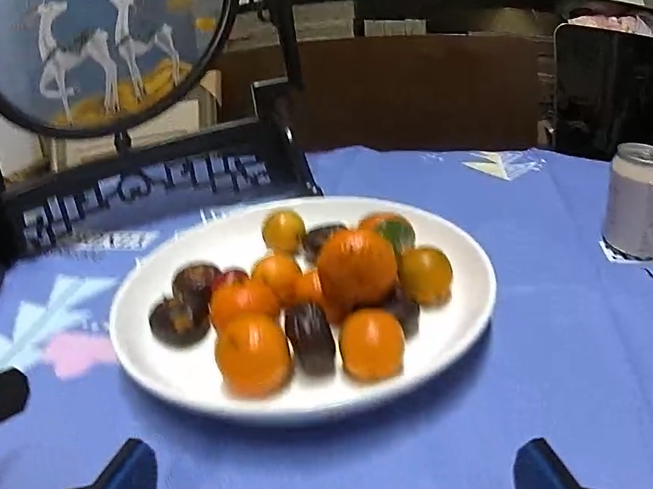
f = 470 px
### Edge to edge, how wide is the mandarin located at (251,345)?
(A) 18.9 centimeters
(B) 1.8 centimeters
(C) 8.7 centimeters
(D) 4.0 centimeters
(D) 4.0 centimeters

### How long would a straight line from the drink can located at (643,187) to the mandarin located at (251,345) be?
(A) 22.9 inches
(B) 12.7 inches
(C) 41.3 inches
(B) 12.7 inches

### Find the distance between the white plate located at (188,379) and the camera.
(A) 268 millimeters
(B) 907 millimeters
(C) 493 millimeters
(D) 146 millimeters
(A) 268 millimeters

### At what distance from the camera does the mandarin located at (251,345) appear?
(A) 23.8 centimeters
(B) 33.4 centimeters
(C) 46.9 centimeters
(A) 23.8 centimeters

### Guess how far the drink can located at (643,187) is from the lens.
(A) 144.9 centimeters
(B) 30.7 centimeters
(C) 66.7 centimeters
(B) 30.7 centimeters

